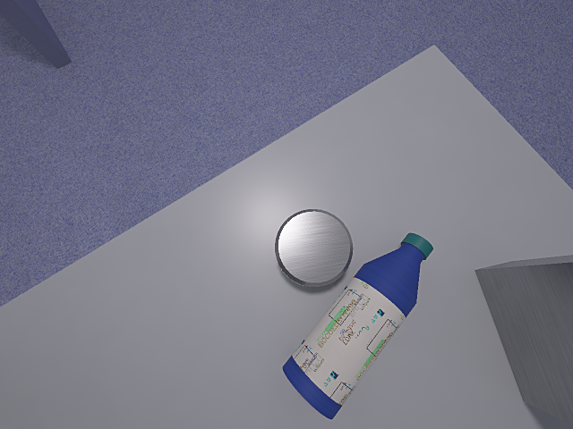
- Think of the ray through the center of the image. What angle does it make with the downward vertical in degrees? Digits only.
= 14
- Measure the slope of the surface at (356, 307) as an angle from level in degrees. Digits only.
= 32
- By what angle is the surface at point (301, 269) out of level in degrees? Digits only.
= 0
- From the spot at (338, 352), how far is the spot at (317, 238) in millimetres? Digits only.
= 112
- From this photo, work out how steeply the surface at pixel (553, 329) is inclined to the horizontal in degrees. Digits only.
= 90
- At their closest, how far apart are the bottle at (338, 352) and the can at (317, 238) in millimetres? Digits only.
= 10
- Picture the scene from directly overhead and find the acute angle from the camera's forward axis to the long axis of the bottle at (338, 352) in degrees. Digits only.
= 39
